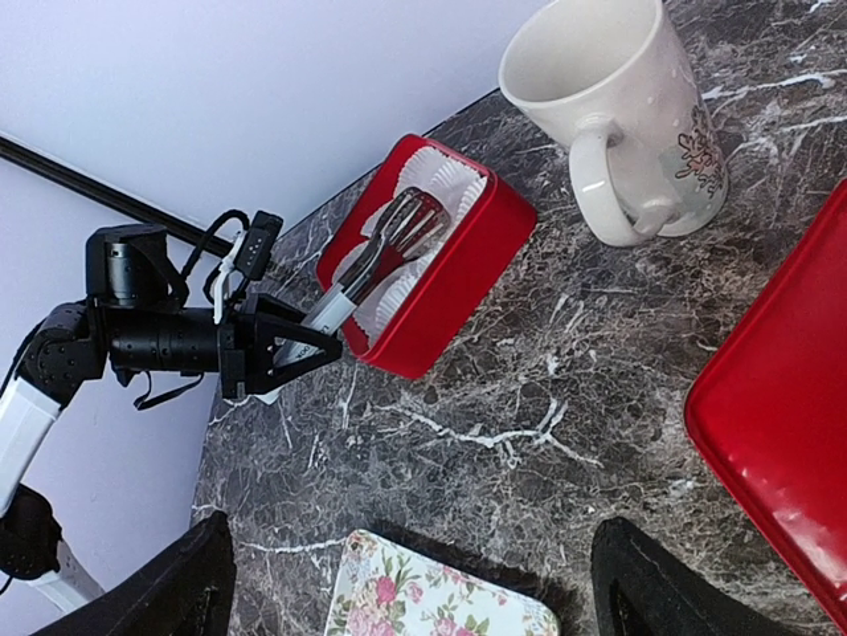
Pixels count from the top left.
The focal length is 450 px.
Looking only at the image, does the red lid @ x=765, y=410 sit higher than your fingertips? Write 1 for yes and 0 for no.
1.
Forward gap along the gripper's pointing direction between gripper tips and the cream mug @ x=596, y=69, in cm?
Roughly 19.6 cm.
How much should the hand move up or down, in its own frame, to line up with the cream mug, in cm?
12.2 cm up in the tool frame.
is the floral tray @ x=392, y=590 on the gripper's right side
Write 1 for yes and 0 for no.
0
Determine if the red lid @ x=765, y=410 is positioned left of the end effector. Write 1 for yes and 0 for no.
0
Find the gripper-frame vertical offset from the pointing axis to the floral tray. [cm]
Just 24.2 cm down.
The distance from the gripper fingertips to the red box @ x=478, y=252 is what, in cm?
That's about 26.9 cm.
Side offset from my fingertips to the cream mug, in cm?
From here, 10.4 cm to the right.
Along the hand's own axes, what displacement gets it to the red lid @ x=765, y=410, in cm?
The gripper should go 17.6 cm to the right, 3.0 cm down and 7.8 cm forward.
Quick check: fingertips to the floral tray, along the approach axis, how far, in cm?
Estimated 13.0 cm.
